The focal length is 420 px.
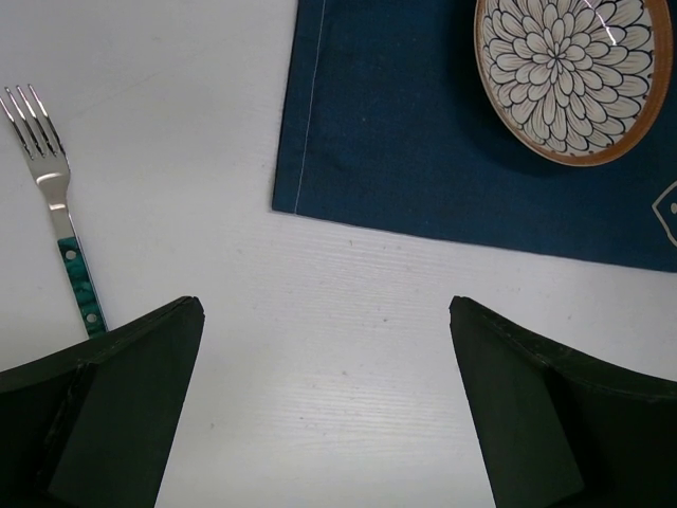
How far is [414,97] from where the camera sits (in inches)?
13.61

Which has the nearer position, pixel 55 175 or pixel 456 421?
pixel 55 175

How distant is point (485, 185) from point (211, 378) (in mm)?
283

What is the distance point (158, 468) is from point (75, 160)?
0.827 ft

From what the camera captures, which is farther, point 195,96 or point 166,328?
point 195,96

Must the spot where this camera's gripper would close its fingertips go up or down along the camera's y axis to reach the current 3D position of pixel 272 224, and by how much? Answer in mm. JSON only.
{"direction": "up", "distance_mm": 44}

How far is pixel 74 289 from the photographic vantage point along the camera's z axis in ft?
0.933

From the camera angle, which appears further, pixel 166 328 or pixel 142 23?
pixel 142 23

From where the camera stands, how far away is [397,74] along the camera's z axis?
341mm

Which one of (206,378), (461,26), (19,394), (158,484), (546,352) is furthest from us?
(461,26)

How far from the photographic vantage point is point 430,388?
1.222 feet

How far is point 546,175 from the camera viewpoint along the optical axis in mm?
385

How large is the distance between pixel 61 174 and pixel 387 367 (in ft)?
0.950

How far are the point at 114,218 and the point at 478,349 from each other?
0.273 m

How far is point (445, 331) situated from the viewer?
37.2 centimetres

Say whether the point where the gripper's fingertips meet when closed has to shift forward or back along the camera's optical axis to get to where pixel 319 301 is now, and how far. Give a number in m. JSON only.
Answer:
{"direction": "forward", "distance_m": 0.190}

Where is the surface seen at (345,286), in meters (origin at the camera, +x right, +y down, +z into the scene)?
(0.003, 0.022, 0.344)

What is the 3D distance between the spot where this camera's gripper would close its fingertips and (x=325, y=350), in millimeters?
203

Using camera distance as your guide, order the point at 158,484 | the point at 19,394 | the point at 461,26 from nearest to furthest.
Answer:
the point at 19,394 → the point at 158,484 → the point at 461,26

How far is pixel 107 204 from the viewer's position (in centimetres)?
29.3

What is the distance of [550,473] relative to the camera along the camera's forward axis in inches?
3.15

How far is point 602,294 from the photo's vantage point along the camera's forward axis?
41.6 cm

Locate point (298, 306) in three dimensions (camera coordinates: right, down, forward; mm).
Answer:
(-34, 37, 335)

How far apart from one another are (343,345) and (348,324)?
18mm

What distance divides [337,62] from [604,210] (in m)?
0.295

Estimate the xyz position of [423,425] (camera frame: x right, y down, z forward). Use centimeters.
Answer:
(7.4, 15.0, 37.3)

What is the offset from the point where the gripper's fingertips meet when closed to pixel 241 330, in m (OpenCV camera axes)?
(-0.072, 0.039, 0.175)
